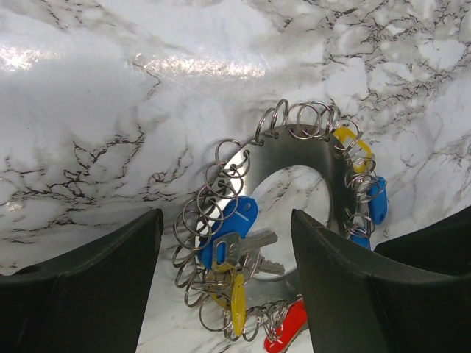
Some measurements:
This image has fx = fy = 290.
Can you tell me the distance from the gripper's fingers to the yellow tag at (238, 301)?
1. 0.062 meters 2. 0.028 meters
1.
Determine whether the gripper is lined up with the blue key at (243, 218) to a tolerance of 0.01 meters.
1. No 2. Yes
1.
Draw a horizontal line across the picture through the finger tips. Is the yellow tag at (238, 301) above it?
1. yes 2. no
2.
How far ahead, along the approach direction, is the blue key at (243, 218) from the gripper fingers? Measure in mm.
12 millimeters
